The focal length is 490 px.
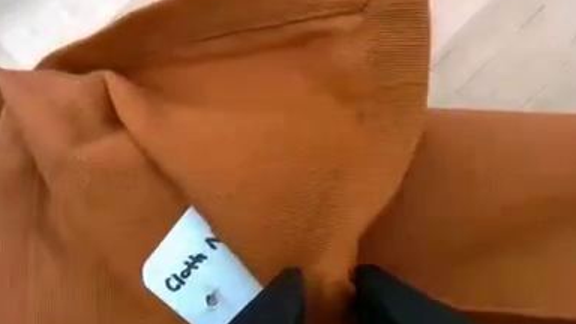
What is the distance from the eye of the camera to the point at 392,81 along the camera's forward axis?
11.8 centimetres

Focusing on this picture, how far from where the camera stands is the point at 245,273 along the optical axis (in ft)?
0.360

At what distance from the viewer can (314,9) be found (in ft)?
0.419

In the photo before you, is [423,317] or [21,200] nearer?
[423,317]

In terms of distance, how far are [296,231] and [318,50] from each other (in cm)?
4.8

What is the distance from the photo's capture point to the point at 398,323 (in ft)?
0.242

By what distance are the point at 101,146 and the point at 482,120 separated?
94 mm

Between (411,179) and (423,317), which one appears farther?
(411,179)

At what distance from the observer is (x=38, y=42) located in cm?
17.0

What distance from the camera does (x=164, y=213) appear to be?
11.7cm

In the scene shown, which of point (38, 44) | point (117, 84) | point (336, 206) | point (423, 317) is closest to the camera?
point (423, 317)

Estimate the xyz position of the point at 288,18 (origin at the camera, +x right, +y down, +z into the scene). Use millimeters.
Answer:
(0, -37, 129)

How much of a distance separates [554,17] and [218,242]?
11.5 cm

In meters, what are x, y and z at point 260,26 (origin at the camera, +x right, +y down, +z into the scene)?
(-0.007, -0.035, 0.131)

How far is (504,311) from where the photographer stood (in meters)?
0.103

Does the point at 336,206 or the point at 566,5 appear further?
the point at 566,5

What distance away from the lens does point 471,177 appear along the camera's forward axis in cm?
11.2

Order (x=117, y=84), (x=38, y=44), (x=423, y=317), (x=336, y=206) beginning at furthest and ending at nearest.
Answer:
(x=38, y=44), (x=117, y=84), (x=336, y=206), (x=423, y=317)

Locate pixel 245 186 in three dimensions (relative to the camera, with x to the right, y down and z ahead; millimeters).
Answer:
(-10, 6, 113)

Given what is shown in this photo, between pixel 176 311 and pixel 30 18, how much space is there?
0.123 m

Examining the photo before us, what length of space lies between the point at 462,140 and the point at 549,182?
0.070ft

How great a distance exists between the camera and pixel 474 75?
0.465 ft

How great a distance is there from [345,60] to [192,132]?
4.2cm
